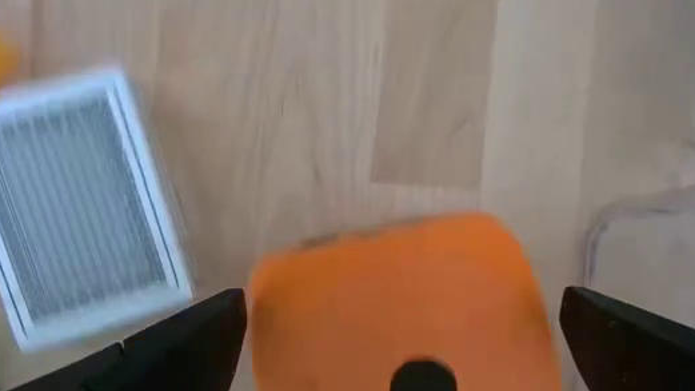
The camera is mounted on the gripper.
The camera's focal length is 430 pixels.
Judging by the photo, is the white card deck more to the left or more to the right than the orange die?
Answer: left
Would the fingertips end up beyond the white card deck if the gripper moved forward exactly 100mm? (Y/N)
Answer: Y
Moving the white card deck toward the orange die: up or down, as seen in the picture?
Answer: down
